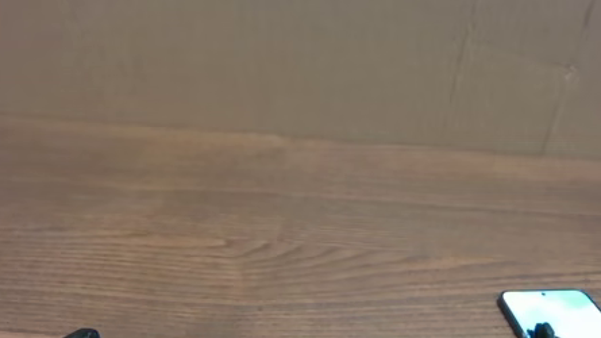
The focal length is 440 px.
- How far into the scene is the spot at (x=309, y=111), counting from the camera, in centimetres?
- Looks like 61.6 centimetres.
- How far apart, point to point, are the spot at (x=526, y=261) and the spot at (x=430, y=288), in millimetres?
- Best guess: 108 millimetres.
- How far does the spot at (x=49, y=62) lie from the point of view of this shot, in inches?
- It's 24.4 inches away.
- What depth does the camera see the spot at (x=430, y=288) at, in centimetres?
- Somewhere near 35.3 centimetres.
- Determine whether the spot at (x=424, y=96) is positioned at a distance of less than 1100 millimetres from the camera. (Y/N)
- Y
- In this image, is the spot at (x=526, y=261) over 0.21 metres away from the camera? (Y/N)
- Y
